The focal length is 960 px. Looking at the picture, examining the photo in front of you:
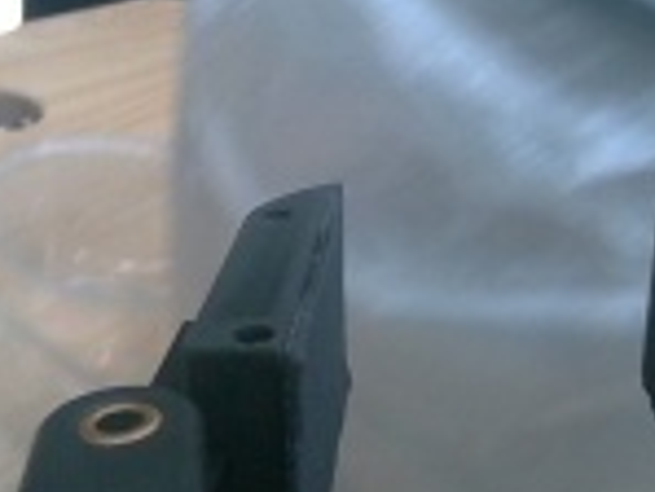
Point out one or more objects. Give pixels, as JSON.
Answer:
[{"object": "bag-covered wall", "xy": [516, 107]}]

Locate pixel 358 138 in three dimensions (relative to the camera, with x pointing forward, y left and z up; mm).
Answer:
(145, -5, 16)

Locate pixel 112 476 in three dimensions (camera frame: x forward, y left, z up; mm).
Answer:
(64, 14, -15)

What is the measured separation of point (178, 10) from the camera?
2.422ft

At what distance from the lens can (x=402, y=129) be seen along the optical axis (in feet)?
0.46

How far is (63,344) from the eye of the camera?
1.329 ft

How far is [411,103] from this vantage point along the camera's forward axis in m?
0.14

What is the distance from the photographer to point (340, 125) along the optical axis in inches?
5.74

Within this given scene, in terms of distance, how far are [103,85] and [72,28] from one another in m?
0.09

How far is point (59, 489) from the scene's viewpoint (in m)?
0.06

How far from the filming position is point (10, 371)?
38.6cm

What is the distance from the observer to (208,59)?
16.7 centimetres
